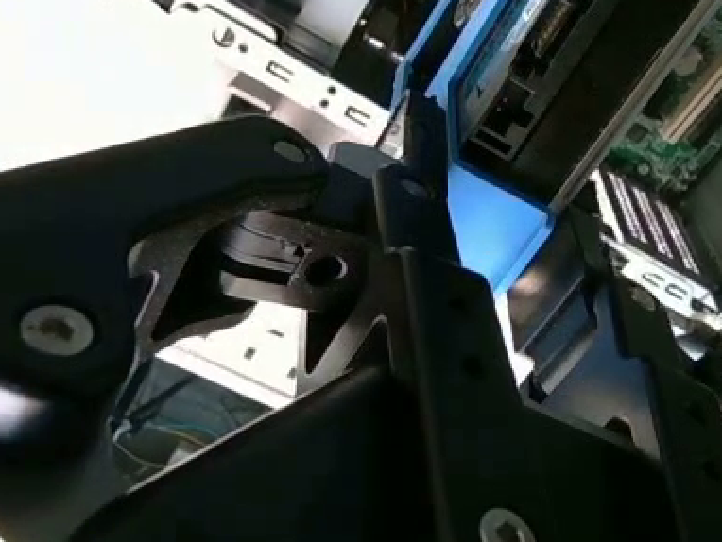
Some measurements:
Q1. point [307, 91] vs point [479, 365], which is further away
A1. point [307, 91]

Q2. What distance is point [717, 476] from the camera at?
A2. 84 millimetres

Q3. Who's closer to the camera, point [21, 97] or point [197, 8]?
A3. point [197, 8]

Q4. Measure point [717, 476] to point [307, 91], straight line.
A4. 266 millimetres

Q5. I'm wondering how far point [284, 108] is from point [21, 97].
A5. 189 millimetres

Q6. Determine whether point [284, 108] is positioned farther from the camera than point [307, 446]. Yes or no?
A6. yes

